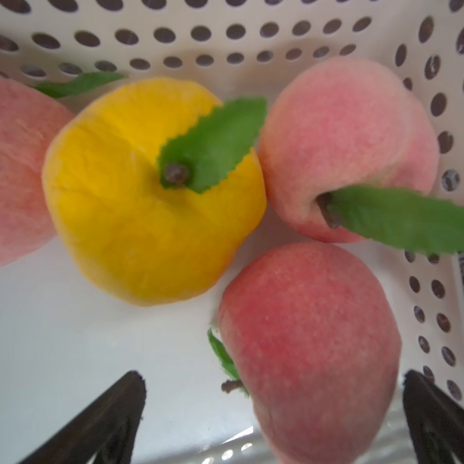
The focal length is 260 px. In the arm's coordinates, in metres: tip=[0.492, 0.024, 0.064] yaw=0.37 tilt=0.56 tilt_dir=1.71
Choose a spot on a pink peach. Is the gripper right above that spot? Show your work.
Pink peach: at (309, 341)
Spot straight below the gripper: (272, 382)
Offset right in the image ≈ 0.009 m
Offset up in the image ≈ 0.018 m
Image right, in the arm's axes = (cos(yaw), sin(yaw)) = (cos(0.37), sin(0.37)) = (0.932, 0.362)
Image up, in the arm's axes = (-sin(yaw), cos(yaw)) = (-0.362, 0.932)
Move = offset right × image right + offset up × image up = 0.009 × (0.932, 0.362) + 0.018 × (-0.362, 0.932) = (0.002, 0.020) m
Target = tip + move = (0.492, 0.024) + (0.002, 0.020) = (0.494, 0.044) m
Distance to move = √(0.002² + 0.020²) = 0.02010 m
Lined up (within 0.02 m)? 0.02010 ≥ 0.02, so no
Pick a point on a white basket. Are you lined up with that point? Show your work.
White basket: at (190, 35)
Spot straight below the gripper: (272, 382)
Offset right in the image ≈ -0.036 m
Offset up in the image ≈ 0.129 m
Image right, in the arm's axes = (cos(yaw), sin(yaw)) = (cos(0.37), sin(0.37)) = (0.932, 0.362)
Image up, in the arm's axes = (-sin(yaw), cos(yaw)) = (-0.362, 0.932)
Move = offset right × image right + offset up × image up = -0.036 × (0.932, 0.362) + 0.129 × (-0.362, 0.932) = (-0.080, 0.107) m
Target = tip + move = (0.492, 0.024) + (-0.080, 0.107) = (0.412, 0.131) m
Distance to move = √((-0.080)² + 0.107²) = 0.134 m
Lined up (within 0.02 m)? 0.134 ≥ 0.02, so no
